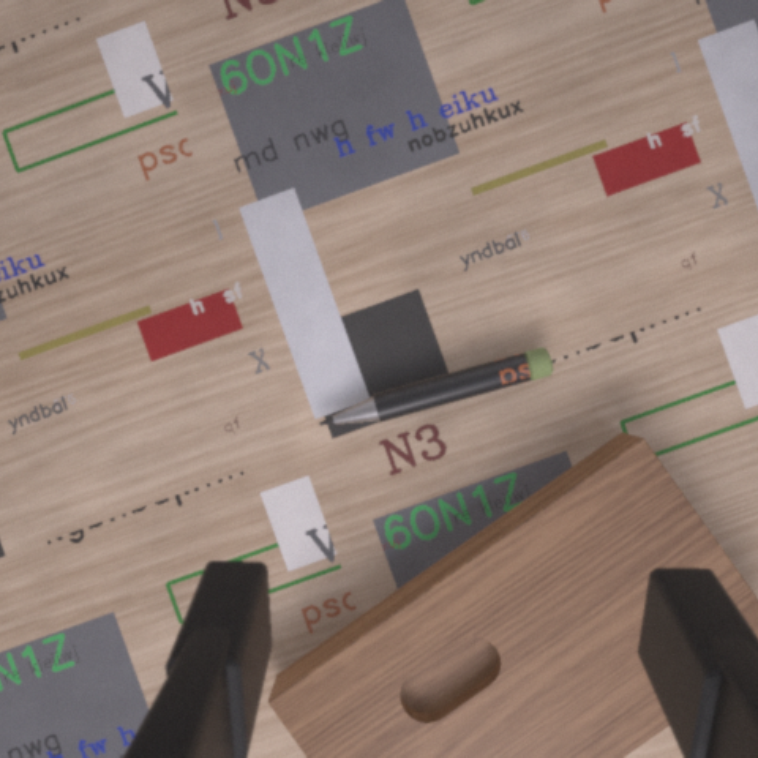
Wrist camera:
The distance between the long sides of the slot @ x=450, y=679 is 2 cm.
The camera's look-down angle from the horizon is 89 degrees.
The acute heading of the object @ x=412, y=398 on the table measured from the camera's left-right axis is 15 degrees.
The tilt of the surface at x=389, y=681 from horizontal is 0 degrees.
